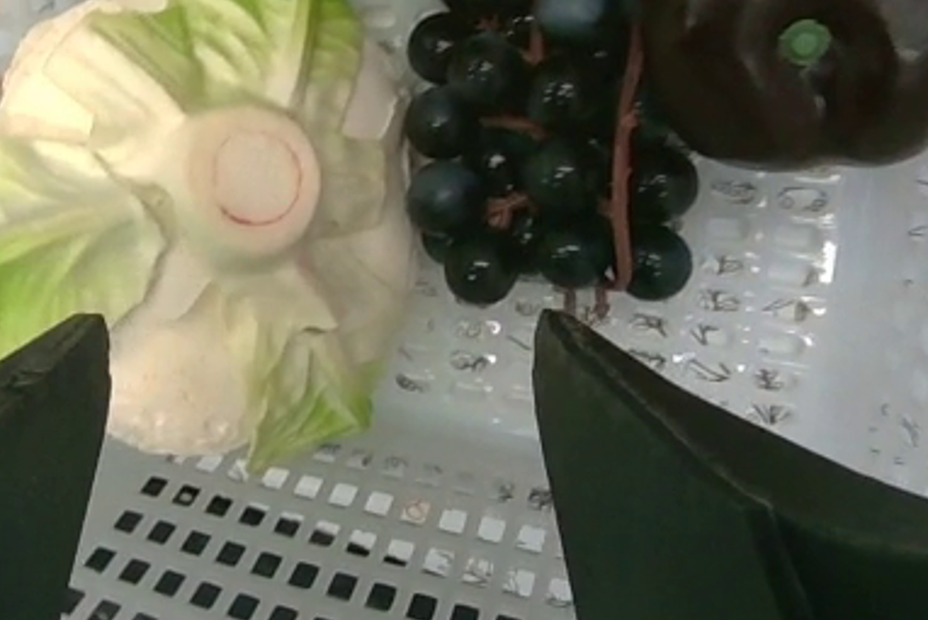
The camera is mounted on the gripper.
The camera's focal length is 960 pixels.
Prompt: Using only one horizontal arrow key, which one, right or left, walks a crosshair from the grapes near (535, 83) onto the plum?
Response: right

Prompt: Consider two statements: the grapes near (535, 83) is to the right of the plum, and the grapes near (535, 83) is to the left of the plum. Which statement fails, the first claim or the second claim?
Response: the first claim

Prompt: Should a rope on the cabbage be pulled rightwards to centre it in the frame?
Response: yes

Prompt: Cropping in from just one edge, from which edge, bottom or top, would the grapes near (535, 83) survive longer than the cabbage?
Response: bottom

